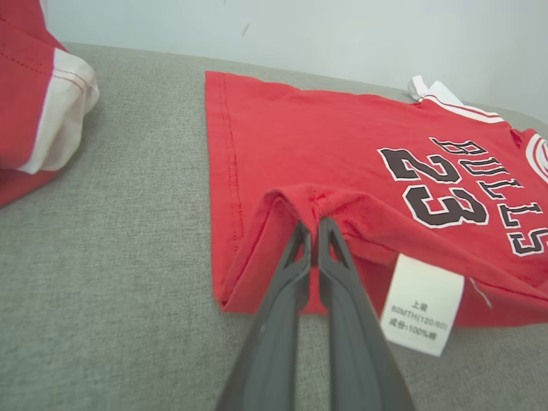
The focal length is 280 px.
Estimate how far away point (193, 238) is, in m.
0.149
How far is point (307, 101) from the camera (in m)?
0.272
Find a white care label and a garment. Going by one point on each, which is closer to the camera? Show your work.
White care label: at (427, 287), depth ≈ 10.6 cm
Garment: at (439, 186), depth ≈ 23.3 cm
Depths: 10.6 < 23.3
Answer: white care label
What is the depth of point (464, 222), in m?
0.212
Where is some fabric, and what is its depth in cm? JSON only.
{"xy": [23, 90], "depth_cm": 11.9}
